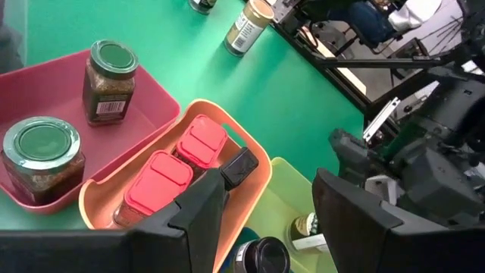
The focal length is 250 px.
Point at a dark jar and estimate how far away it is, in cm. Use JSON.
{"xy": [111, 61], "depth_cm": 24.4}
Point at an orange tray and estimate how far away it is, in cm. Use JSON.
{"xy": [101, 192], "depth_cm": 25.4}
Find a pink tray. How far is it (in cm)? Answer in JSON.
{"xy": [41, 89], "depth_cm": 26.8}
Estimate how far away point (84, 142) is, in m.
0.30
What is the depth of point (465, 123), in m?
0.24
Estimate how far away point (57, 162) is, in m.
0.18
